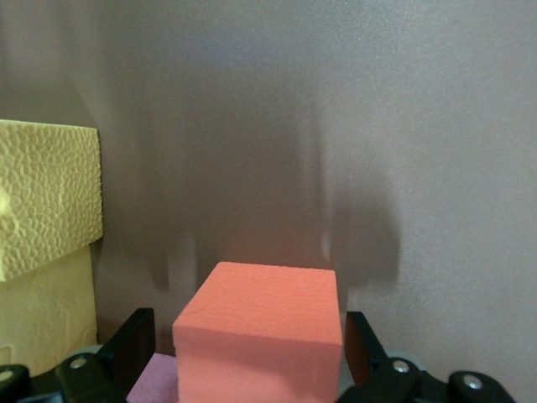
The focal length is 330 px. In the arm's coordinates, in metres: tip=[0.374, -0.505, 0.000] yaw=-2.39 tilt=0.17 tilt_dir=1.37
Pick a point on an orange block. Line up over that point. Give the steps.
Orange block: at (258, 332)
Spot straight below the gripper: (250, 328)
Gap right in the picture: about 0.013 m
Gap up in the picture: about 0.029 m
Picture right, in the arm's axes = (cos(yaw), sin(yaw)) = (cos(-2.39), sin(-2.39)) = (-0.731, -0.683)
Picture up, in the arm's axes = (-sin(yaw), cos(yaw)) = (0.683, -0.731)
Move = gap right * picture right + gap up * picture up = 0.013 * (-0.731, -0.683) + 0.029 * (0.683, -0.731) = (0.010, -0.030) m
Target = tip + move = (0.374, -0.505) + (0.010, -0.030) = (0.384, -0.535) m
Distance to move = sqrt(0.010^2 + (-0.030)^2) = 0.032 m
Lined up before the move (within 0.02 m)? 0.032 >= 0.02, so no
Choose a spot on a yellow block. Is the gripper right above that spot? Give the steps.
Yellow block: at (47, 304)
Spot straight below the gripper: (250, 328)
Gap right in the picture: about -0.091 m
Gap up in the picture: about 0.020 m
Picture right, in the arm's axes = (cos(yaw), sin(yaw)) = (cos(-2.39), sin(-2.39)) = (-0.731, -0.683)
Picture up, in the arm's axes = (-sin(yaw), cos(yaw)) = (0.683, -0.731)
Move = gap right * picture right + gap up * picture up = -0.091 * (-0.731, -0.683) + 0.020 * (0.683, -0.731) = (0.080, 0.048) m
Target = tip + move = (0.374, -0.505) + (0.080, 0.048) = (0.454, -0.457) m
Distance to move = sqrt(0.080^2 + 0.048^2) = 0.093 m
Lined up (within 0.02 m)? 0.093 >= 0.02, so no
